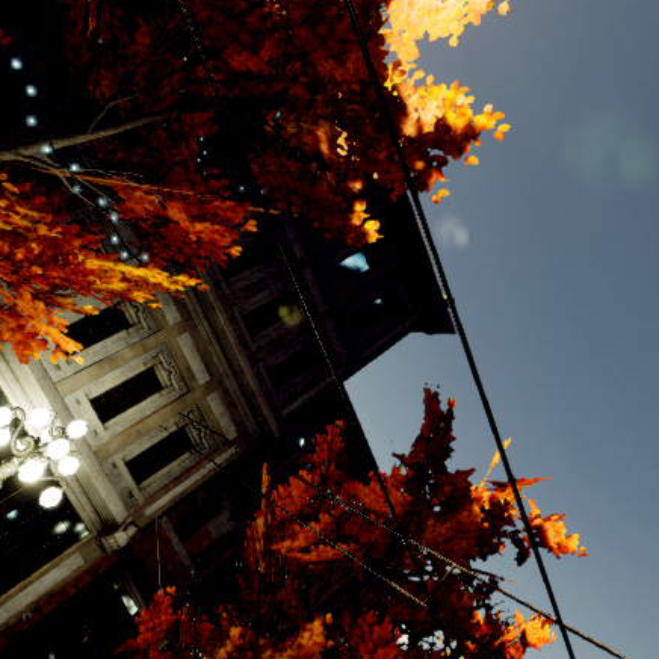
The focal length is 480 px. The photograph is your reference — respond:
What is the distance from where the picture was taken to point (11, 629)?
34.3 feet

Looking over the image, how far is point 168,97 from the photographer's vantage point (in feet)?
28.4

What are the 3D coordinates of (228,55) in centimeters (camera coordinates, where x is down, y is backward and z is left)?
(-356, -601, 130)

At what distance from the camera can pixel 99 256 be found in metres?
6.25

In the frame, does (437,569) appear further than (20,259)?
Yes

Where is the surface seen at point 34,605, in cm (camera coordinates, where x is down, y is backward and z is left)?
(519, -1025, 561)

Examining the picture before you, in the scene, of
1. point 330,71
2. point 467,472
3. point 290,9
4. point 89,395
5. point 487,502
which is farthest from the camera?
point 467,472

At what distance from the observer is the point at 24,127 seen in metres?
9.73

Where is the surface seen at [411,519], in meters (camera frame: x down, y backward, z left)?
(3.61, -9.71, -1.62)

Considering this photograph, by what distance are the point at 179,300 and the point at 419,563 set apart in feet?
24.5

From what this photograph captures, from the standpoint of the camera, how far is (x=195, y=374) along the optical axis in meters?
11.8

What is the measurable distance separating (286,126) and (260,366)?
699 centimetres

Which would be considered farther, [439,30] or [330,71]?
[330,71]

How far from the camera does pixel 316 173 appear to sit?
7426 millimetres

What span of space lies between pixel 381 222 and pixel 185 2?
994 centimetres

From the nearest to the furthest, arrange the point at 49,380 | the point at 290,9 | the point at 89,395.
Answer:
the point at 290,9 < the point at 49,380 < the point at 89,395

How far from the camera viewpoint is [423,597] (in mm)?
9781

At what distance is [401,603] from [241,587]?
3063 mm

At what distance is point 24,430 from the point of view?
33.0 feet

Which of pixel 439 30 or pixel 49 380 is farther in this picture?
pixel 49 380

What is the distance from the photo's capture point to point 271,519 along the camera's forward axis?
9.13 metres

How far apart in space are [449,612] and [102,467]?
24.2ft

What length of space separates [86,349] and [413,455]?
749 cm
